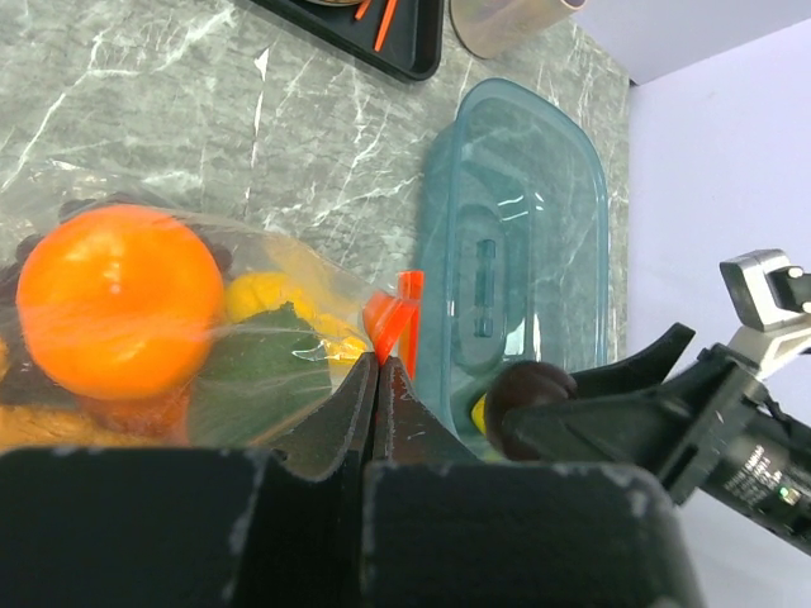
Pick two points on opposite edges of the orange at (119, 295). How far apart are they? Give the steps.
True span ~ 8.5 cm
Opposite edges: (102, 207), (140, 398)
Span in the image = sqrt((140 - 102)**2 + (398 - 207)**2) = 195 px
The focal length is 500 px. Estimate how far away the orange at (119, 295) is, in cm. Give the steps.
Distance = focal length * true span / span in the image = 500 * 8.5 / 195 = 21.8 cm
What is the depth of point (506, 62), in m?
0.587
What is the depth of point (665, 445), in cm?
25.2
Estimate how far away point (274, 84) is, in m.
0.389
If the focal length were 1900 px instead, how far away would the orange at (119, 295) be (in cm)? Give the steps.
Distance = focal length * true span / span in the image = 1900 * 8.5 / 195 = 82.8 cm
